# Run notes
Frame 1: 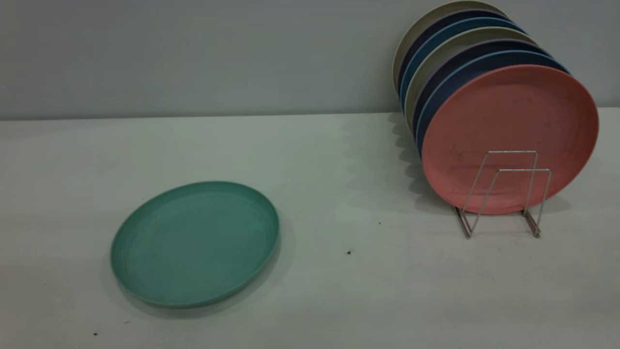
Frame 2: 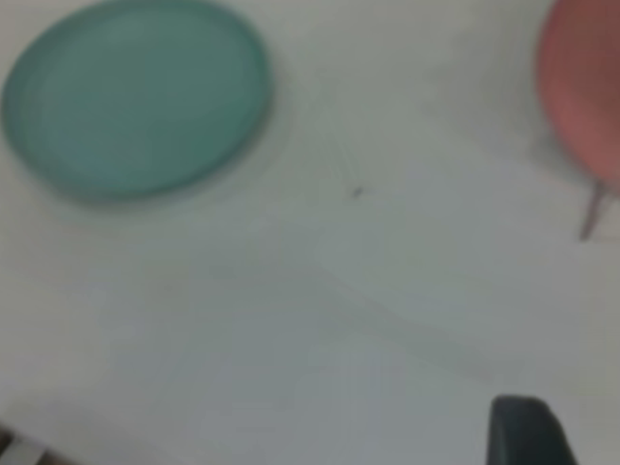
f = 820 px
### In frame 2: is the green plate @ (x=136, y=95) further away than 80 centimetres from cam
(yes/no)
no

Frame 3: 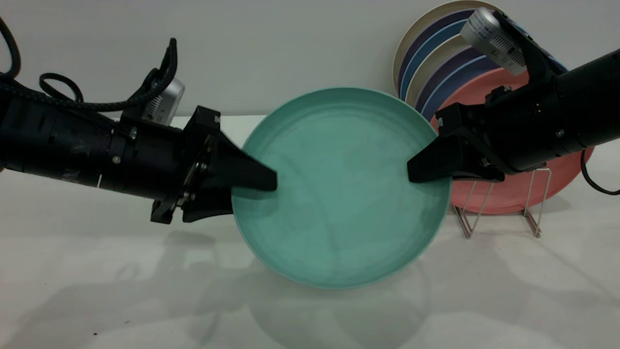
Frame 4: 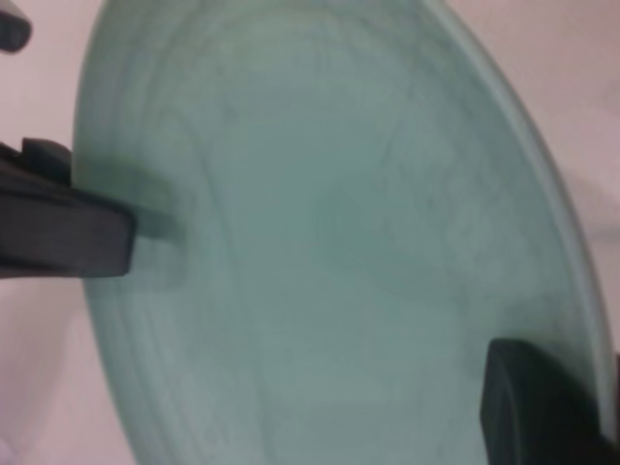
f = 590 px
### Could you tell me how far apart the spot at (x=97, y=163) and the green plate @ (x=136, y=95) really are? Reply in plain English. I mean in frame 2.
Around 6.9 centimetres.

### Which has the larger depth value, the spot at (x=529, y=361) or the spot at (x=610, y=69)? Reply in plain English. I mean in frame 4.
The more distant is the spot at (x=610, y=69).

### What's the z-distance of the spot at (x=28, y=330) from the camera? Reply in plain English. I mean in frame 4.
About 50.6 centimetres.

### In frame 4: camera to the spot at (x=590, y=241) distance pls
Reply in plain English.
About 26.4 centimetres.

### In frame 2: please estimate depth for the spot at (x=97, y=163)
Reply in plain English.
That's 60.8 centimetres.

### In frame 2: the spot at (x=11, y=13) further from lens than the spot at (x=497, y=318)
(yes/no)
yes

